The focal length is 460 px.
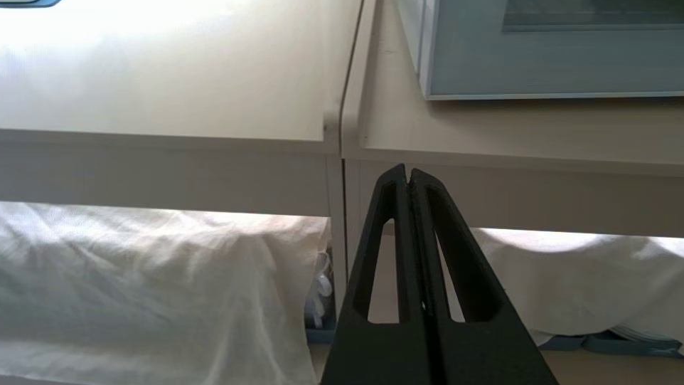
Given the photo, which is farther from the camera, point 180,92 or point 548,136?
point 180,92

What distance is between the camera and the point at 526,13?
1.303 ft

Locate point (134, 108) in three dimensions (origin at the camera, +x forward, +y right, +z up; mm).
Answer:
(467, -202, 82)

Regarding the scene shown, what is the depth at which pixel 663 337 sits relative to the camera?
734 mm

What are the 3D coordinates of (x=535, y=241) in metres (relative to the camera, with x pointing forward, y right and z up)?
(0.664, 0.282, -0.072)

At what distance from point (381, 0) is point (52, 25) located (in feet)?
1.439

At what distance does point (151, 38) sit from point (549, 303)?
67.5 centimetres

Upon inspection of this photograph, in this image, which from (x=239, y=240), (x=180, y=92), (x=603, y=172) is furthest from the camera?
(x=239, y=240)

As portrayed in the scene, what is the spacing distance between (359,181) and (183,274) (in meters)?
0.427

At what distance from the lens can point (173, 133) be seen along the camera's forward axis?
431 mm

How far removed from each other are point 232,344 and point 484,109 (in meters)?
0.551

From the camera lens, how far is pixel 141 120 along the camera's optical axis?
449mm

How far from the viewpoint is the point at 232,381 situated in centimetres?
77.1

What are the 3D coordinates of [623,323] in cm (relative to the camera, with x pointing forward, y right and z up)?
(74.8, 47.1, -22.0)

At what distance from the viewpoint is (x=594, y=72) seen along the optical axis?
0.433 meters

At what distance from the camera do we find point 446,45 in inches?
16.26

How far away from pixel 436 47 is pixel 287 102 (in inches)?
6.04

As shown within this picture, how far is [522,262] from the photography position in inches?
26.40

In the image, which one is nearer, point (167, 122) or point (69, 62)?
point (167, 122)

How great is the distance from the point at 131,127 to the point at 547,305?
62.6 cm

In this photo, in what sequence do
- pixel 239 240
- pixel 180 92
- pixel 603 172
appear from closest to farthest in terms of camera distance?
pixel 603 172, pixel 180 92, pixel 239 240

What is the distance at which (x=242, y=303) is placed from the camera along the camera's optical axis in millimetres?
746

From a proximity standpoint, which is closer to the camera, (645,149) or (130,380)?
(645,149)
